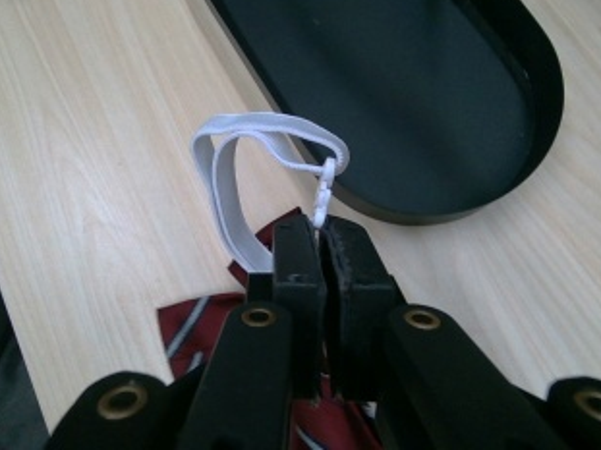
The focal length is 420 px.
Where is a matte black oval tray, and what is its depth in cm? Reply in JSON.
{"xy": [414, 66], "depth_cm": 27.6}
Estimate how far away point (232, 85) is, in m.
0.283
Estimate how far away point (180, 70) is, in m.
0.289
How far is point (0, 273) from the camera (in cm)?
26.7
